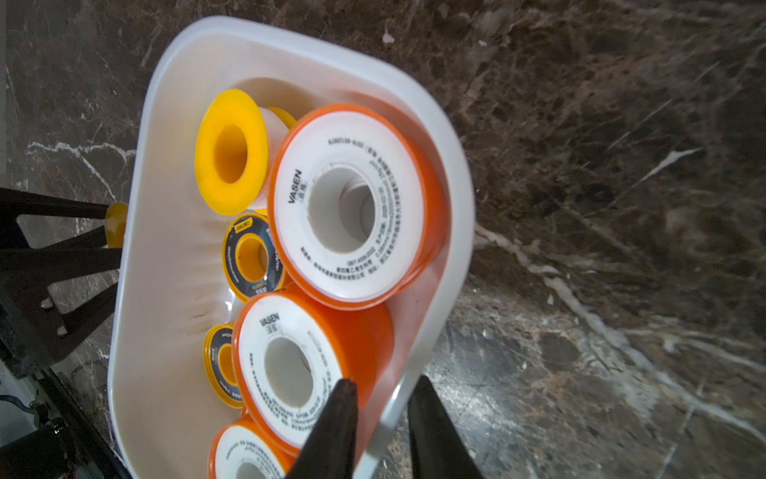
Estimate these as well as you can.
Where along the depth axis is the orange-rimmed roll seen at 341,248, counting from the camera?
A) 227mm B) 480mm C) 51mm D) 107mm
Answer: D) 107mm
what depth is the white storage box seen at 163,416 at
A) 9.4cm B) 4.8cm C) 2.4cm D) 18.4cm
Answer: D) 18.4cm
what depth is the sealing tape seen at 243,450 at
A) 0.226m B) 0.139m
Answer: B) 0.139m
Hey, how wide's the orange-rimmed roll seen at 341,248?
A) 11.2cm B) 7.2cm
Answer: B) 7.2cm
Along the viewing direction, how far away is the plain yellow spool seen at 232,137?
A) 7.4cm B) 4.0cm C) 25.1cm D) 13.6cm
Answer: D) 13.6cm
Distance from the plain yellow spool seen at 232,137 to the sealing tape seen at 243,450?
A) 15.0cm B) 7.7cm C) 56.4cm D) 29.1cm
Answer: A) 15.0cm
